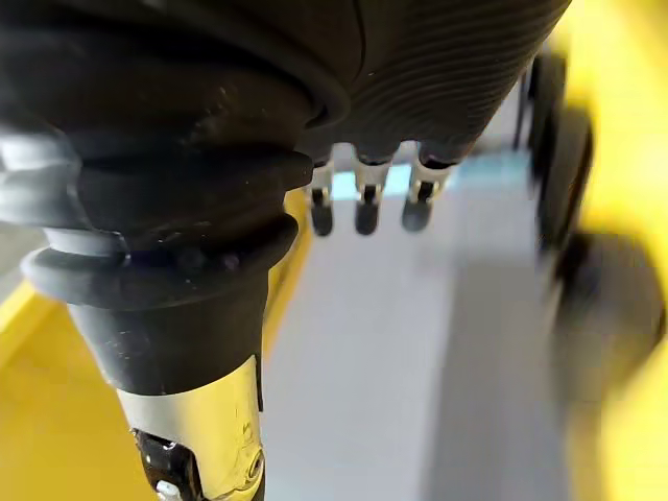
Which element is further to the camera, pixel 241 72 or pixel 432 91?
pixel 432 91

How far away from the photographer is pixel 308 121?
2.86 inches

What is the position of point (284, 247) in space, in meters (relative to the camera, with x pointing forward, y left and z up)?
(0.077, 0.010, 0.004)

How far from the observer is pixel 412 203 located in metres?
0.165

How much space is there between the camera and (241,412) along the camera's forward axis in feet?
0.286

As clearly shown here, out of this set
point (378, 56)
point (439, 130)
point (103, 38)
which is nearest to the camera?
point (103, 38)

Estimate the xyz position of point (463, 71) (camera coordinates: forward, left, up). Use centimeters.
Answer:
(6.9, -3.0, 4.2)

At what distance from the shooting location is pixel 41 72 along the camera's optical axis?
3.9 cm

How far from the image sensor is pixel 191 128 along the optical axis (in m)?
0.049

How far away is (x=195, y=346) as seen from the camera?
0.238 feet

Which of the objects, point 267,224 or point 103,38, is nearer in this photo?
point 103,38

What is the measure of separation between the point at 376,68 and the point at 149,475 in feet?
0.372

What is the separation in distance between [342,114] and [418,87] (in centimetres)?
1.9

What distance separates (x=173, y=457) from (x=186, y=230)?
6.0cm

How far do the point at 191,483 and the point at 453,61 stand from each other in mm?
117

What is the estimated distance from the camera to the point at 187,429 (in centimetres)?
7.9

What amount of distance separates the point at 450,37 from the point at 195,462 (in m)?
0.112

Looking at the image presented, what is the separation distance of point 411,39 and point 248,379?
89mm

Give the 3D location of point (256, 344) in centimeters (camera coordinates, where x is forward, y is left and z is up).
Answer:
(8.7, 1.9, -2.2)

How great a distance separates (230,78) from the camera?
4.8cm

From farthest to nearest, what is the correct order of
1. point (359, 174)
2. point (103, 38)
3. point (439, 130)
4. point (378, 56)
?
1. point (359, 174)
2. point (439, 130)
3. point (378, 56)
4. point (103, 38)

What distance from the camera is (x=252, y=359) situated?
0.286 ft

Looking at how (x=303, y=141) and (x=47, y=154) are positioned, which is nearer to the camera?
(x=47, y=154)
